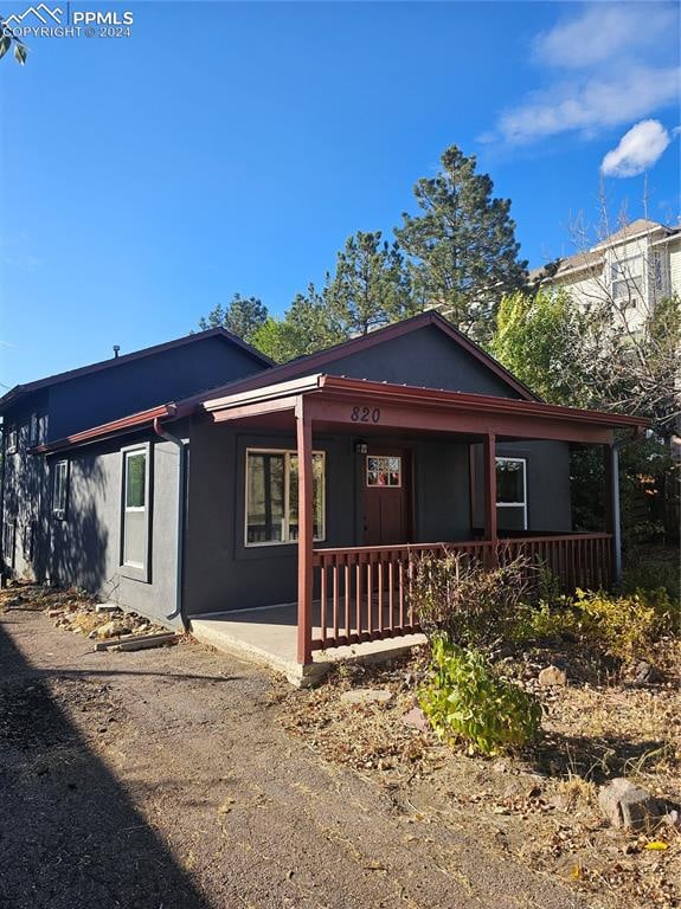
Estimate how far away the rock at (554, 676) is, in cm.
550.0
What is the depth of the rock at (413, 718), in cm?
458.6
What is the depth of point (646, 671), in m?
5.672
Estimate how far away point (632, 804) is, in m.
3.162
